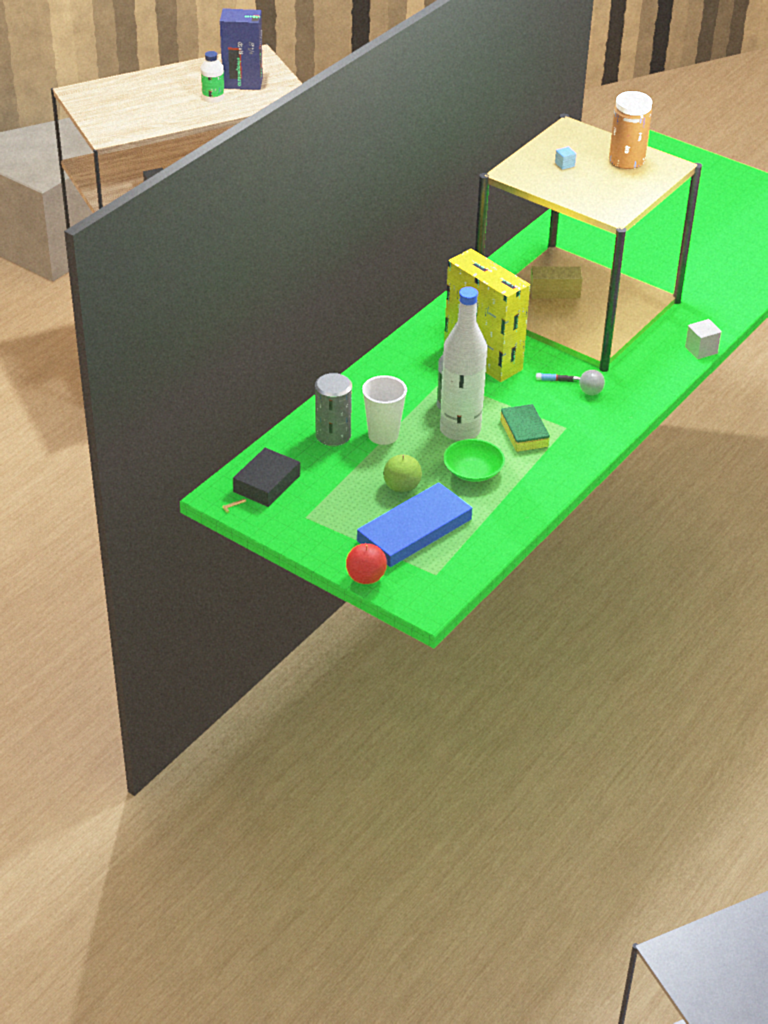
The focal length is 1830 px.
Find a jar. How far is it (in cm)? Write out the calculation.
Pixel: (630, 130)
Opposite edges: (626, 168), (635, 92)
Size in pixels = √((635 - 626)² + (168 - 92)²) = 77 px
Actual size ≈ 14.1 cm
Distance from the camera = focal length · actual size / size in pixels = 1830 · 14.1 / 77 = 335.1 cm
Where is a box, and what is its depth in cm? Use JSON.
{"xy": [492, 310], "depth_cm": 339.6}
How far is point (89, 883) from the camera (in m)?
3.726
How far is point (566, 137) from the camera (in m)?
3.542
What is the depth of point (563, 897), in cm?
372.4
